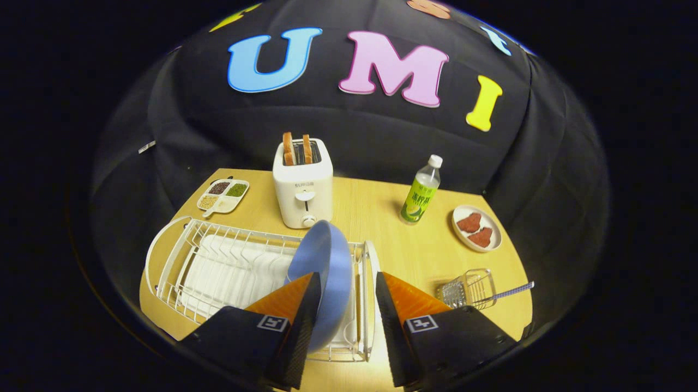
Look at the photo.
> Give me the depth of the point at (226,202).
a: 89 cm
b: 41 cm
b: 41 cm
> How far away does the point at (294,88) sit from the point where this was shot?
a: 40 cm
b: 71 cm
a: 40 cm
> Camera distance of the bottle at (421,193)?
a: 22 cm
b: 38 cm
b: 38 cm
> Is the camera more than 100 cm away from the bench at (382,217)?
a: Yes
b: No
b: No
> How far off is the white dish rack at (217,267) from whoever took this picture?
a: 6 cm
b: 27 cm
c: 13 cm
b: 27 cm
